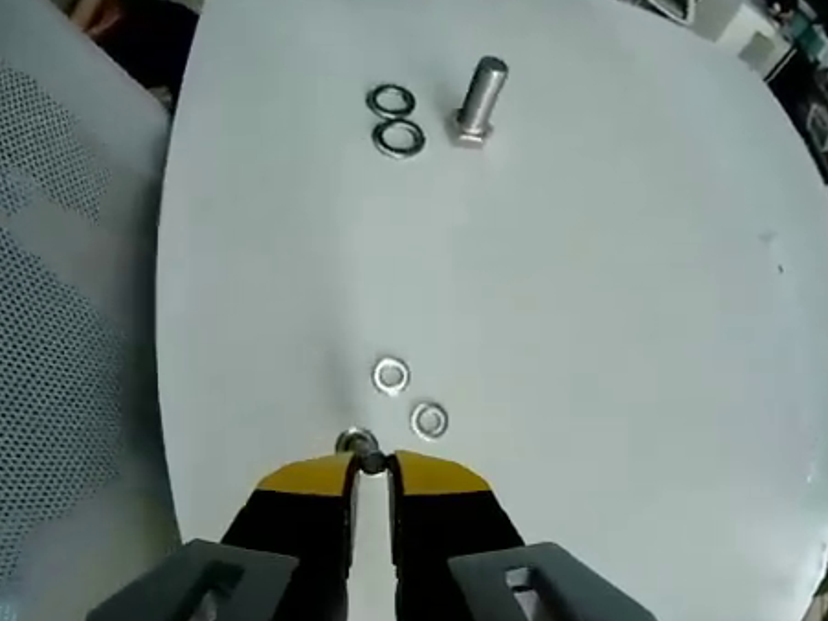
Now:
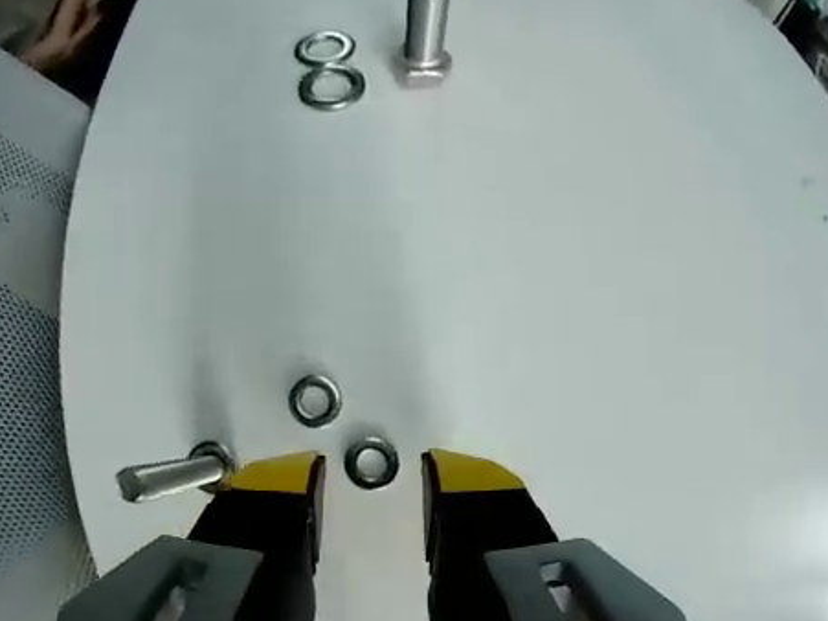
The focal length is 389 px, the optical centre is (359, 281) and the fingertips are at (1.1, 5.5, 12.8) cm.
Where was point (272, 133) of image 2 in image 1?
[346, 169]
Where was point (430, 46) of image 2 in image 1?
[479, 118]
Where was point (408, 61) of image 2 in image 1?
[460, 125]
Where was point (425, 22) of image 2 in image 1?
[480, 101]
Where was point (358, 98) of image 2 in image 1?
[419, 150]
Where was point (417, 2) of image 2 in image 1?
[478, 88]
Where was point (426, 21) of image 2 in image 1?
[481, 100]
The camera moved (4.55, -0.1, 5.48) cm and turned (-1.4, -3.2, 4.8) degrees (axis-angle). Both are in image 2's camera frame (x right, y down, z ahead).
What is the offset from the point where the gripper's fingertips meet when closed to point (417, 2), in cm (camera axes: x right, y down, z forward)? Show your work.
Same point in image 1: (478, 88)
Lens distortion: too large to triangulate
Estimated depth: about 13.9 cm
Right of the camera: about 2.6 cm
Down from the camera: about -12.4 cm
From the fingertips = (right, down, depth) - fingertips = (2.6, -12.4, 13.9) - (1.1, 5.5, 12.8) = (1.5, -17.9, 1.1) cm
Would closing now pinch that exact spot? no
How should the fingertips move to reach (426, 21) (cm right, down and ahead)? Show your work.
Same point in image 1: (481, 100)
Lens distortion: too large to triangulate
Estimated depth: about 14.7 cm
Right of the camera: about 3.1 cm
Down from the camera: about -12.0 cm
From the fingertips = (right, down, depth) - fingertips = (3.1, -12.0, 14.7) - (1.1, 5.5, 12.8) = (2.0, -17.5, 1.9) cm
Would closing now pinch that exact spot? no
